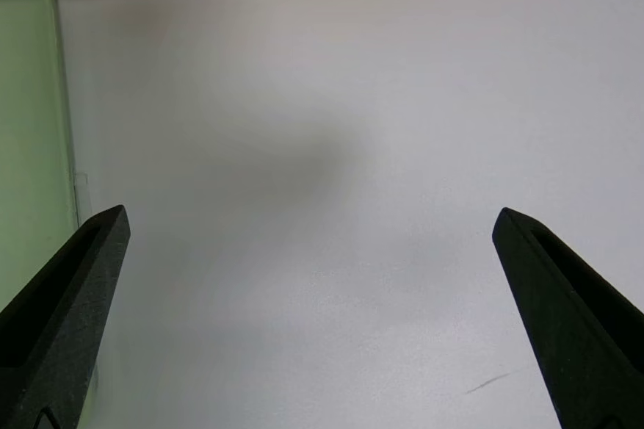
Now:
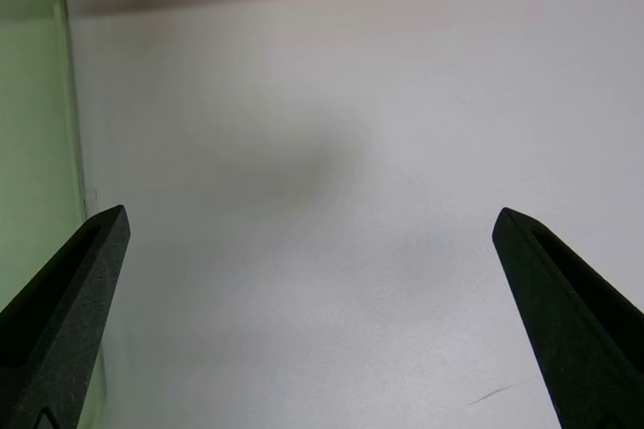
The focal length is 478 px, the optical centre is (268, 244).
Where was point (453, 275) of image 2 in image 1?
[451, 264]
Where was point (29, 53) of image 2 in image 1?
[19, 37]
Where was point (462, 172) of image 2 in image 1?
[461, 159]
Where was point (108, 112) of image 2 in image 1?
[100, 98]
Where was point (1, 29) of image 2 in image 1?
out of view
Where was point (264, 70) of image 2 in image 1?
[260, 56]
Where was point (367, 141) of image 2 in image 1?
[364, 128]
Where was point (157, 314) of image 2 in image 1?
[151, 304]
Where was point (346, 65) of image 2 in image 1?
[343, 50]
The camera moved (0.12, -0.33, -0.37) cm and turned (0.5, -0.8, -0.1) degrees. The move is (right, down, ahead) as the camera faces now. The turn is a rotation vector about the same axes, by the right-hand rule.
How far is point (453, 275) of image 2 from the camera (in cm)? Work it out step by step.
Same point in image 1: (451, 264)
Lens distortion: small
With the camera's turn undone = (451, 264) rotated by (-0.5, 0.8, 0.1) degrees = (459, 269)
Shift in x = 459 - 453 = 6 px, too small to triangulate
Estimated depth ~ 23.9 cm
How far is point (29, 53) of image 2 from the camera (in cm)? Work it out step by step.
Same point in image 1: (19, 37)
Lens distortion: small
With the camera's turn undone = (19, 37) rotated by (-0.5, 0.8, 0.1) degrees = (29, 43)
Shift in y = 43 - 53 = -10 px
Pixels from centre = 43 - 244 = -201 px
Depth = (focal length * move down - pixels from centre * move ahead) / shift = (478 * (-0.33) - (-201) * (-0.37)) / (-10) = (-157.74 - 74.37) / (-10) = -232.11 / (-10) = 23.2 cm
